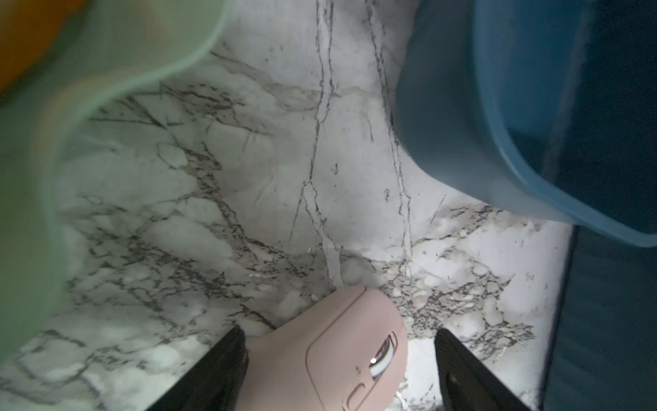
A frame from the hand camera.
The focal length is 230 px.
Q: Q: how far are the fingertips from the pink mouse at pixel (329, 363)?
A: Roughly 9mm.
